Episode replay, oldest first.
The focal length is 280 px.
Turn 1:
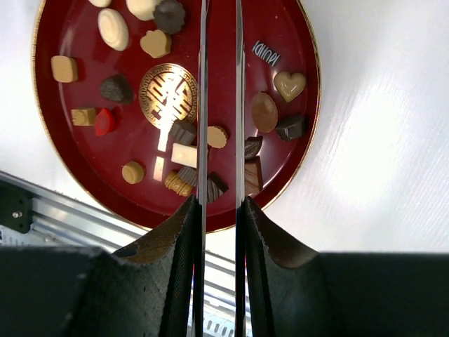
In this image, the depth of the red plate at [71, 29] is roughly 11 inches.
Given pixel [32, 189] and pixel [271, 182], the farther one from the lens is pixel [32, 189].
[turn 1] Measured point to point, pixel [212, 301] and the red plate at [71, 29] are 14 inches apart.
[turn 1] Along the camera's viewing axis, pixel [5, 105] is 14 inches out.
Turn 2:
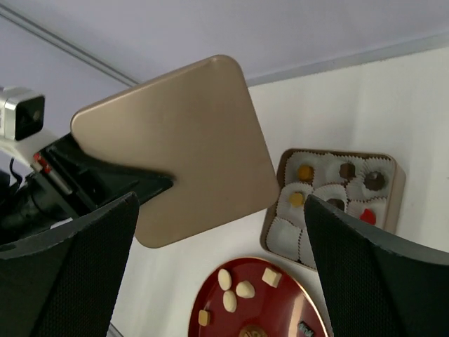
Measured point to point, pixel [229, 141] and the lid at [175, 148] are 2 inches apart.
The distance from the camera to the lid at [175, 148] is 11 inches.
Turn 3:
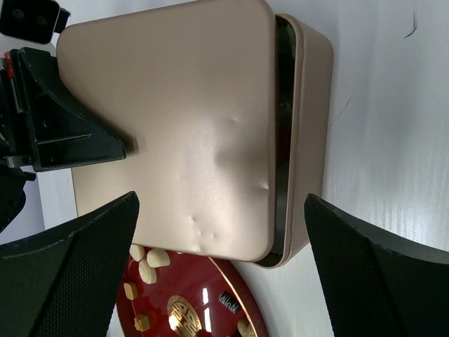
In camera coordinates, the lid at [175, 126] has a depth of 8 inches.
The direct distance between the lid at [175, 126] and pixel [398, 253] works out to 6 inches.
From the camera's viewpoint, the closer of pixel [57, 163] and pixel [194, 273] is pixel [57, 163].
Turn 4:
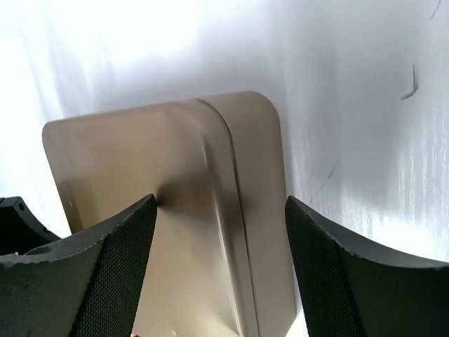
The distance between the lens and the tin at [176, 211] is 6 inches.
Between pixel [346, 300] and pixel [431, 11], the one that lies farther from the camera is pixel [431, 11].
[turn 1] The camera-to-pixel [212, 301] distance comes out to 14 inches.
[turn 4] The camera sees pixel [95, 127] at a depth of 6 inches.
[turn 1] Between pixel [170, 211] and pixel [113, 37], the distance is 8 inches.
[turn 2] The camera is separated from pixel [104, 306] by 4 inches.
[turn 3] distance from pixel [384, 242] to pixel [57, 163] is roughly 9 inches
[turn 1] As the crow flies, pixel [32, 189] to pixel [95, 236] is 4 inches.
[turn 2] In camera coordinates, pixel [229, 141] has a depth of 11 inches.
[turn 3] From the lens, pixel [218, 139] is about 7 inches away.
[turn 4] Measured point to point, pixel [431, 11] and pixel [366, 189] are 3 inches apart.
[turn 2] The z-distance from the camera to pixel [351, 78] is 20 inches.
